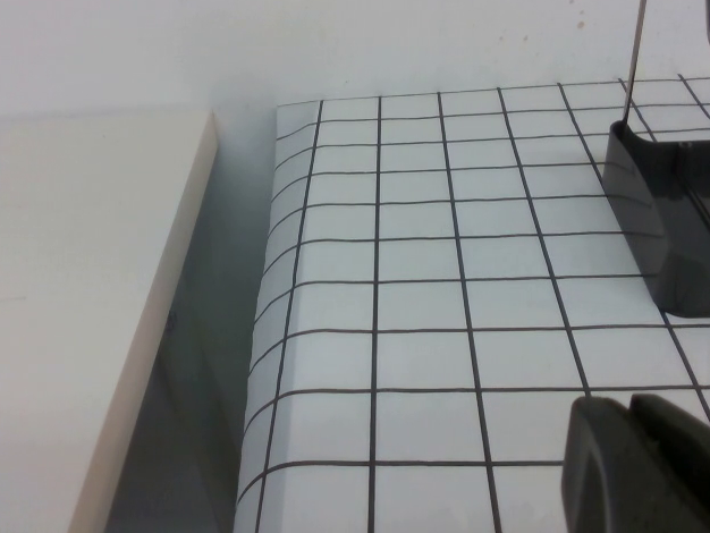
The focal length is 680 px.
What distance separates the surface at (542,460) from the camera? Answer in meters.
0.28
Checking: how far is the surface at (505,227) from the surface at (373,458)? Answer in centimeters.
18
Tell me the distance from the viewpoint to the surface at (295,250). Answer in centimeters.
42
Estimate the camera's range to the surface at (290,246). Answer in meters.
0.42
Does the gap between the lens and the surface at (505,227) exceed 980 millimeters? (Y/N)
N
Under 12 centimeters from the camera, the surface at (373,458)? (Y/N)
N
